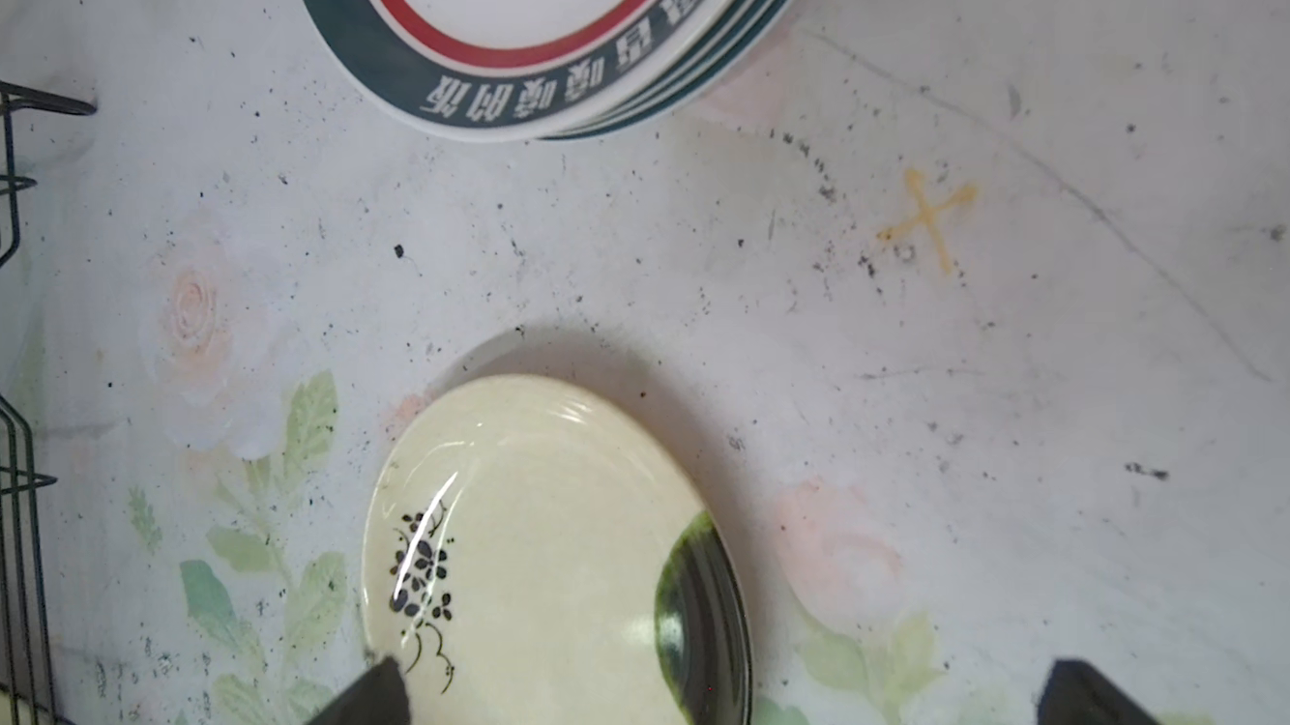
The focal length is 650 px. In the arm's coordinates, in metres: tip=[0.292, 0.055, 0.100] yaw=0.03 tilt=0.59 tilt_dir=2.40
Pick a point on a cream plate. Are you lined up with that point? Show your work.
Cream plate: pixel (554, 610)
Going straight down, the gripper lands at: (864, 506)
Error right in the image ≈ -0.100 m
Error up in the image ≈ -0.044 m
Image right, in the arm's axes = (cos(yaw), sin(yaw)) = (cos(0.03), sin(0.03)) = (1.000, 0.030)
Image up, in the arm's axes = (-sin(yaw), cos(yaw)) = (-0.030, 1.000)
Move = error right × image right + error up × image up = -0.100 × (1.000, 0.030) + (-0.044) × (-0.030, 1.000) = (-0.099, -0.047) m
Goal = tip + move = (0.292, 0.055) + (-0.099, -0.047) = (0.193, 0.008) m
Distance to move = √((-0.099)² + (-0.047)²) = 0.110 m
Lined up (within 0.02 m)? 0.110 ≥ 0.02, so no
